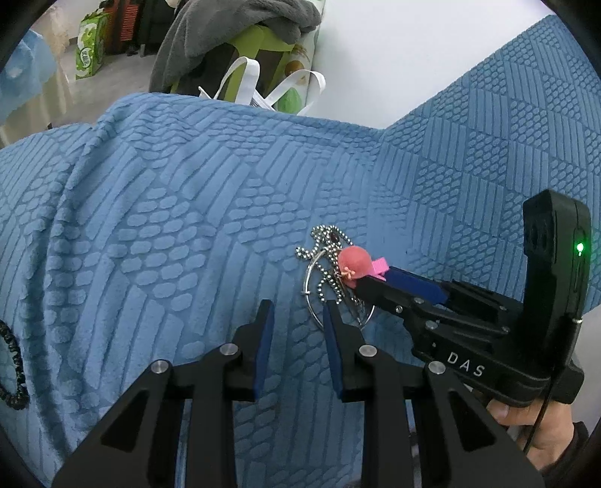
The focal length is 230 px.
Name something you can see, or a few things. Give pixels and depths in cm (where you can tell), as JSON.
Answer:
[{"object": "pink hair clip", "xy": [357, 267], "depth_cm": 15.8}, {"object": "blue bedspread", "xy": [169, 210], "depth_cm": 12.5}, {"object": "ball chain", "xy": [327, 245]}, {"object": "silver hoop", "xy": [340, 312]}]

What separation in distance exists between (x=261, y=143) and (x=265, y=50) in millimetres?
488

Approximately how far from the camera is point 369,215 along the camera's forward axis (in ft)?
0.738

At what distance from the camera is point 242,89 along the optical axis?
0.903ft

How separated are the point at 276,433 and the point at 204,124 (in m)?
0.232

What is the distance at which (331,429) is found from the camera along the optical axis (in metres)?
0.114

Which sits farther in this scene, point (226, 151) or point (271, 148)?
point (271, 148)

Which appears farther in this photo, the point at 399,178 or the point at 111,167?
the point at 399,178

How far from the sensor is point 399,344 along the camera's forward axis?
17.2 cm

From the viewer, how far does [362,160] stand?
0.889ft

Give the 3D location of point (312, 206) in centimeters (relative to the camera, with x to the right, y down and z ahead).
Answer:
(1.2, -3.4, 18.9)

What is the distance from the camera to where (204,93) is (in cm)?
36.6

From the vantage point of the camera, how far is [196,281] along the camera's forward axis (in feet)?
0.386

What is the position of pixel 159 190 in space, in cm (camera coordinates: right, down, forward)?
(-8.9, -3.7, 12.6)

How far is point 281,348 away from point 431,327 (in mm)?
84

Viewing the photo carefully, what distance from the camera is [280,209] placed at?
0.555 feet

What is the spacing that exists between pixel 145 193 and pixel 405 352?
233 millimetres

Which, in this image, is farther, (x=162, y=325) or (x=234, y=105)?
(x=234, y=105)
